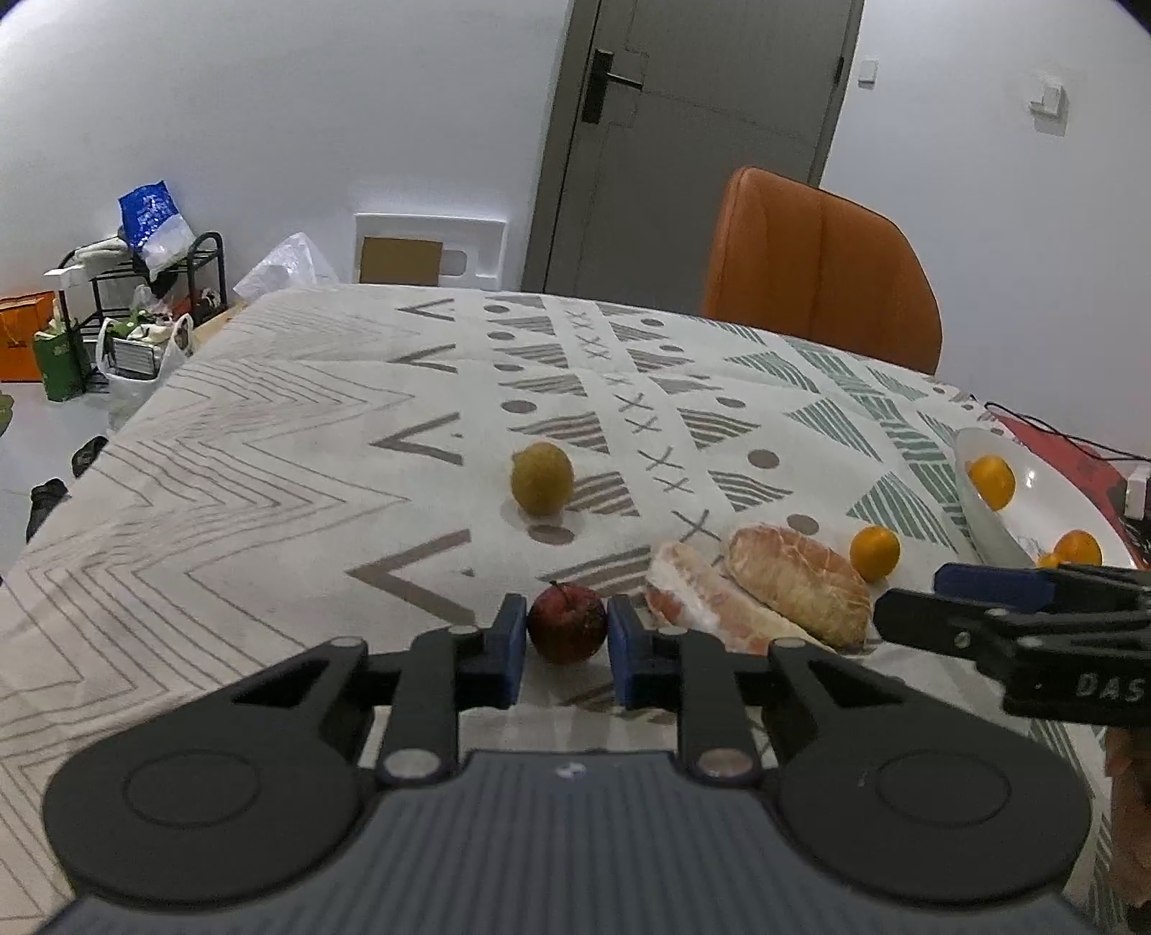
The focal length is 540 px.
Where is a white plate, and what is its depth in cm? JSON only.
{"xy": [1008, 544], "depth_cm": 20.9}
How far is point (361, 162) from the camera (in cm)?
126.8
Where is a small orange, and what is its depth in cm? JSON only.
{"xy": [872, 546], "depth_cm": 21.5}
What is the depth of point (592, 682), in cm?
16.1
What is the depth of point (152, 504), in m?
0.17
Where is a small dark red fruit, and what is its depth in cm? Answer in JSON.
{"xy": [565, 618], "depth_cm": 13.5}
